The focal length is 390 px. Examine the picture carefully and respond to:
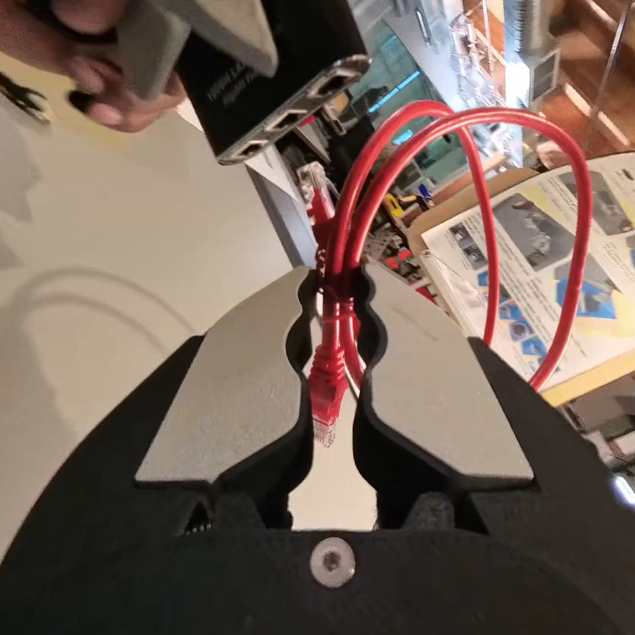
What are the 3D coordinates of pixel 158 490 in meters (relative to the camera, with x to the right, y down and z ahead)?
(-0.025, 0.028, 0.066)

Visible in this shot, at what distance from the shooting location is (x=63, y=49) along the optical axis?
0.182m

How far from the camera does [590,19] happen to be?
12.004 feet

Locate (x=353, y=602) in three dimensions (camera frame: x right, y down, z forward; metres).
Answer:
(0.005, 0.034, 0.048)

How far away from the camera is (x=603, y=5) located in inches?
110.89

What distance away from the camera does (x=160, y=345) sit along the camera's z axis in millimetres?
280

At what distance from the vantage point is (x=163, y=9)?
0.120m

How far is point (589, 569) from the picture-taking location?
2.07 inches

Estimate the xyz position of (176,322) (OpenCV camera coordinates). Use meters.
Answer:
(-0.107, 0.002, 0.306)

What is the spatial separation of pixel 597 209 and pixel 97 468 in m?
0.690

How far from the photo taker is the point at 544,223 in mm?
549

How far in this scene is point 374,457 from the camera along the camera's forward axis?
0.073 meters

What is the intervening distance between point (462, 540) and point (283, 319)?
0.063 m

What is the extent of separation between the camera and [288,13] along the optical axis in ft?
0.377
